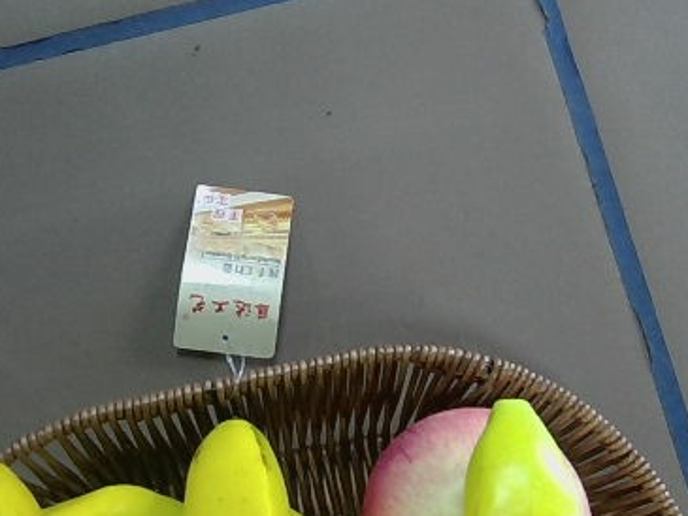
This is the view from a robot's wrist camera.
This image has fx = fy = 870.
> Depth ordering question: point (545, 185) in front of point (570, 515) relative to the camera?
no
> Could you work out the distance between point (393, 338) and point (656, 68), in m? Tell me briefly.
I'd say 0.172 m.
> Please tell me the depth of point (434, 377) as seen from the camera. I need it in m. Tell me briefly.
That's 0.337 m.
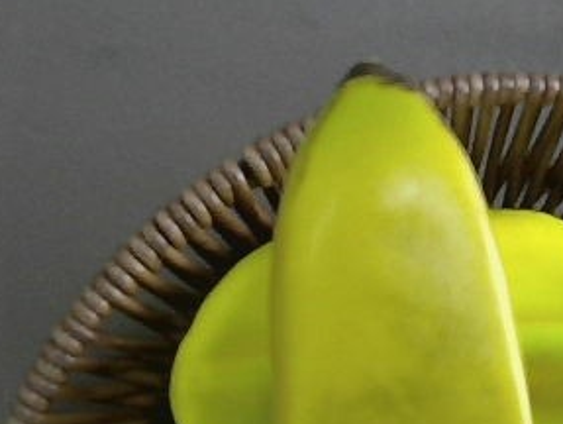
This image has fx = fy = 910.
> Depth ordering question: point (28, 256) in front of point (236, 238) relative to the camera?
no
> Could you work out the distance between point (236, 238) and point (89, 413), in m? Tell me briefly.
I'd say 0.047 m.
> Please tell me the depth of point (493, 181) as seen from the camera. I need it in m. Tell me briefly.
That's 0.205 m.
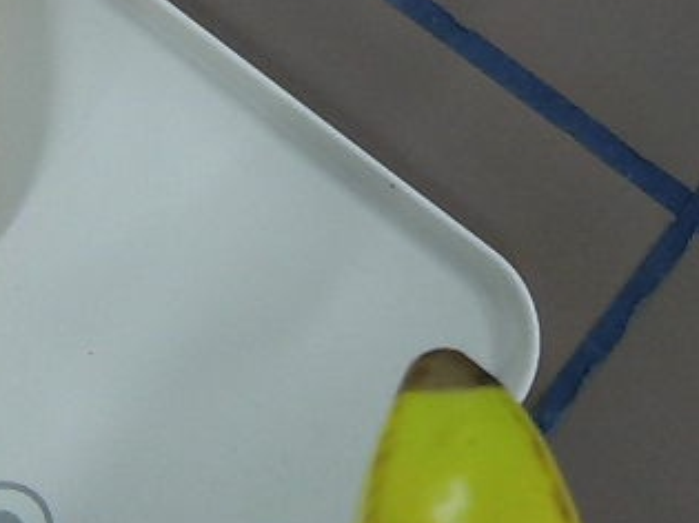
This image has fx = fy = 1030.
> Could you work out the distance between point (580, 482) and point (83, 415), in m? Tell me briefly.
I'd say 0.165 m.
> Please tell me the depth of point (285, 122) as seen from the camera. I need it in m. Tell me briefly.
That's 0.351 m.
